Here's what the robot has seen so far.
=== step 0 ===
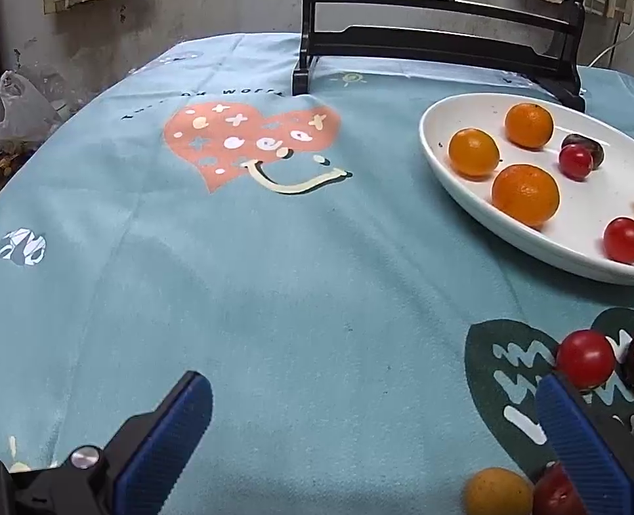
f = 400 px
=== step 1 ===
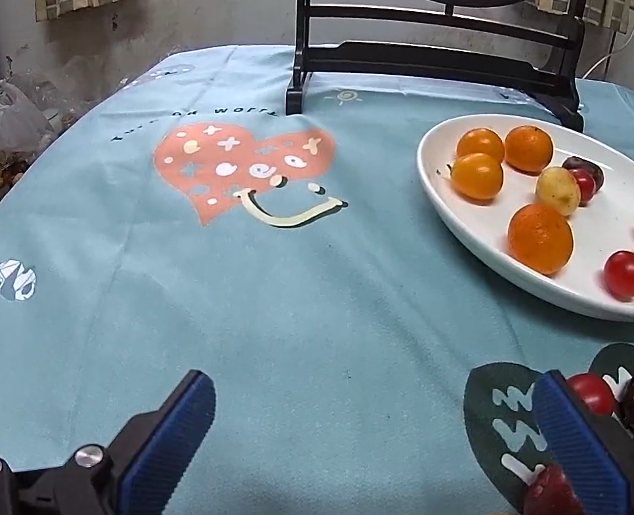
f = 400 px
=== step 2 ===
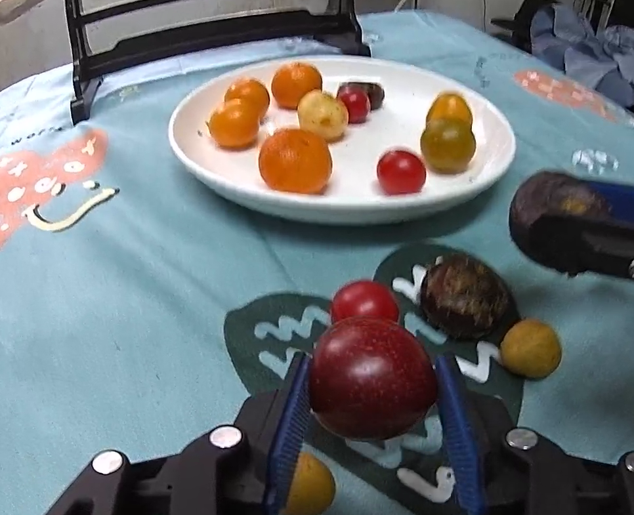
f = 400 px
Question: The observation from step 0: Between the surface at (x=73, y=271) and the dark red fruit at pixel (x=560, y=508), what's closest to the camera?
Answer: The closer one is the dark red fruit at pixel (x=560, y=508).

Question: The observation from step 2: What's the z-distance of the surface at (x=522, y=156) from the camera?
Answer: It's about 0.292 meters away.

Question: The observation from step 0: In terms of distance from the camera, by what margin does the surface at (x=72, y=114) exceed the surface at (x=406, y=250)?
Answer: I'd say 0.750 meters.

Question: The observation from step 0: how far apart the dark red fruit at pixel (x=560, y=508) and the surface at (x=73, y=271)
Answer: approx 0.275 meters

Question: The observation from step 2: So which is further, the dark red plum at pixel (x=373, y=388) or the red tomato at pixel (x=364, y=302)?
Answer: The red tomato, it's more distant.

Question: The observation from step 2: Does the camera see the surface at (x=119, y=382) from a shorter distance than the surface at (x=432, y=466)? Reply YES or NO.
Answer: NO

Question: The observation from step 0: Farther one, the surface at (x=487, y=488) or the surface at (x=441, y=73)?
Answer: The surface at (x=441, y=73), I'd say.

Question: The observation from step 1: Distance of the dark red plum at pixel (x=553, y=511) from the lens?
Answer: Roughly 0.109 meters from the viewpoint.

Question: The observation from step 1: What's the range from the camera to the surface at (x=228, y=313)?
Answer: 0.215 meters or so.

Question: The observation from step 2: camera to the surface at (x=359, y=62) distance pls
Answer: 0.369 meters or so.

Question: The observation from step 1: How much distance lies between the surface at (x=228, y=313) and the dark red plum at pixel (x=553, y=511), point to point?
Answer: It's about 0.183 meters.

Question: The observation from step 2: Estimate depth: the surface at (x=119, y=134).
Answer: I'd say 0.317 meters.

